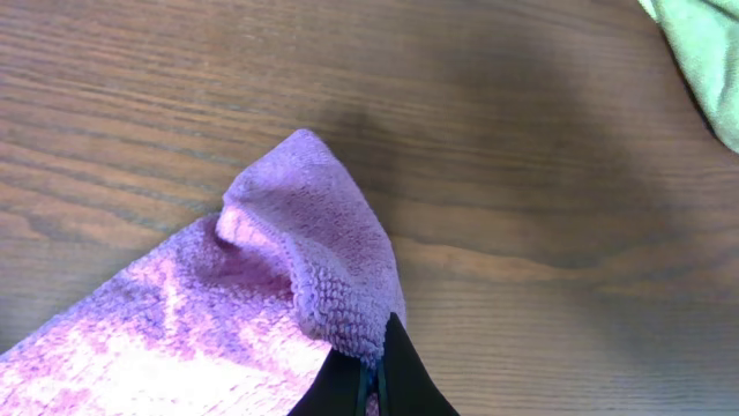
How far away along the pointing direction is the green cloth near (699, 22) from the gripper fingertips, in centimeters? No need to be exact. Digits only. 23
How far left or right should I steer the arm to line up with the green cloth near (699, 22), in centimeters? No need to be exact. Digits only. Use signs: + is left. -24
